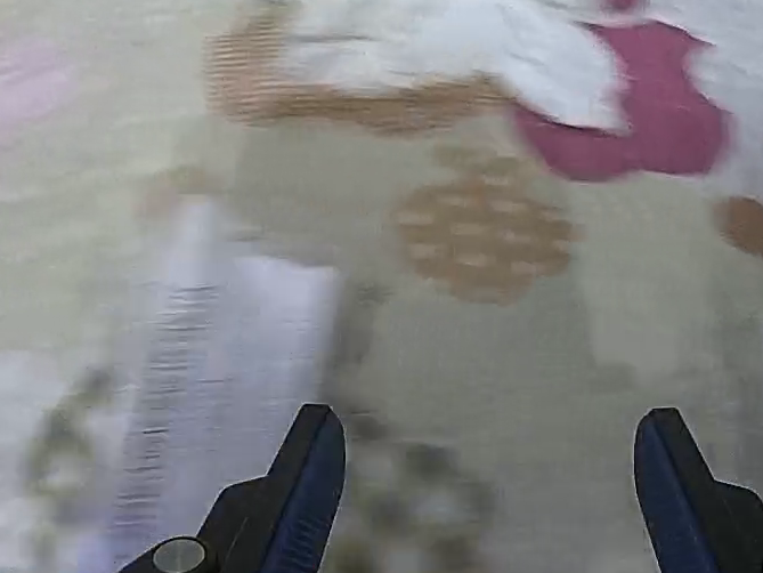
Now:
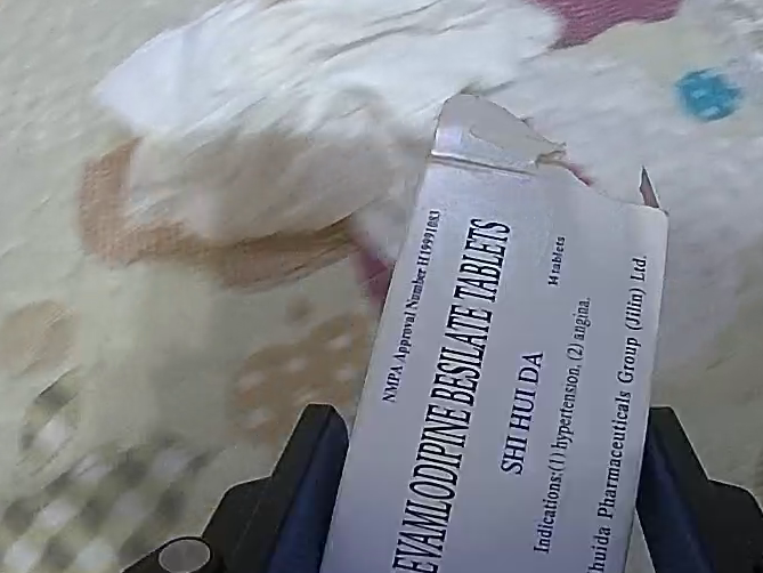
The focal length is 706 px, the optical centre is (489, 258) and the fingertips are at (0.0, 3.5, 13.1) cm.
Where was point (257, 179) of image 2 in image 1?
[404, 34]
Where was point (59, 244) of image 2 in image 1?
[193, 112]
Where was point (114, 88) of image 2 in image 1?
out of view
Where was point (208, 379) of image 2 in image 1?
[371, 220]
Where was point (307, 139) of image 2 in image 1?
out of view
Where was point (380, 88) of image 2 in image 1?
out of view
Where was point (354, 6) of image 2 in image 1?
out of view
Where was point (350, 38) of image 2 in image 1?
out of view
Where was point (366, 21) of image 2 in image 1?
out of view
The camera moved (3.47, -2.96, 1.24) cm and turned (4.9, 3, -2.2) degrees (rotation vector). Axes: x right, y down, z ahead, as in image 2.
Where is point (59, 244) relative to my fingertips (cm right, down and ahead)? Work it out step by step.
In image 1: (193, 112)
Lens distortion: too large to triangulate
Estimated depth ≈ 20.6 cm
Right of the camera ≈ -14.5 cm
Down from the camera ≈ -0.5 cm
Offset = (right, down, depth) − fingertips = (-14.5, -0.5, 20.6) − (0.0, 3.5, 13.1) = (-14.5, -4.0, 7.5) cm
Would closing now pinch that exact spot? no
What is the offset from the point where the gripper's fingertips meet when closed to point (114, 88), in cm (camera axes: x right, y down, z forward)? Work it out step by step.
In image 1: out of view, so can't triangulate
Estimated depth ≈ 20.8 cm
Right of the camera ≈ -12.6 cm
Down from the camera ≈ -5.7 cm
Offset = (right, down, depth) − fingertips = (-12.6, -5.7, 20.8) − (0.0, 3.5, 13.1) = (-12.6, -9.2, 7.7) cm
Would closing now pinch that exact spot? no
